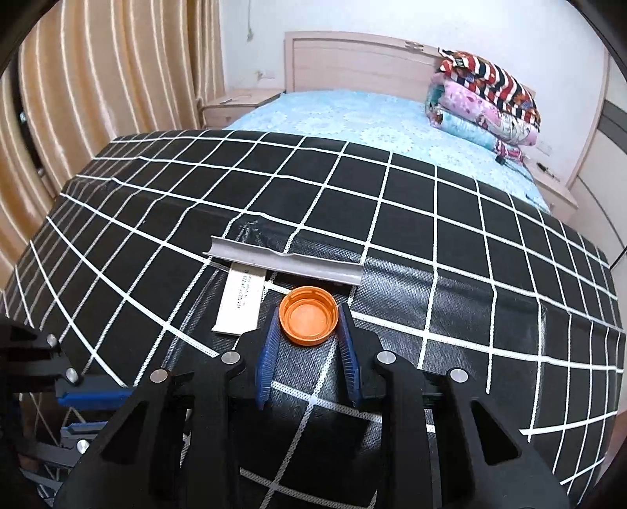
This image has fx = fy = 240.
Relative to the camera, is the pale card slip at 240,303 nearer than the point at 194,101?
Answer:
yes
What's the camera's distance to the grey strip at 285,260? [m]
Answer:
0.147
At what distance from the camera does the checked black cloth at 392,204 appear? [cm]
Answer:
18.7
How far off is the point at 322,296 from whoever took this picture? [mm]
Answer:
126
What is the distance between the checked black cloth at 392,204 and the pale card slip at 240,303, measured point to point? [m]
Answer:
0.139
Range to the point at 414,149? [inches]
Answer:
32.2
